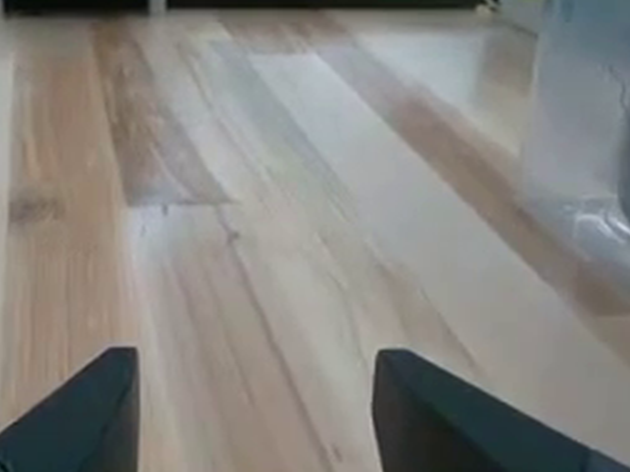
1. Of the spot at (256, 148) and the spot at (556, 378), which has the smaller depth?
the spot at (556, 378)
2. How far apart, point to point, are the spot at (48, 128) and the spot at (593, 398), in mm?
244mm
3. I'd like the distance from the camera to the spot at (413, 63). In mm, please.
486mm
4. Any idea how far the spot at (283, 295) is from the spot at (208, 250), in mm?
34mm
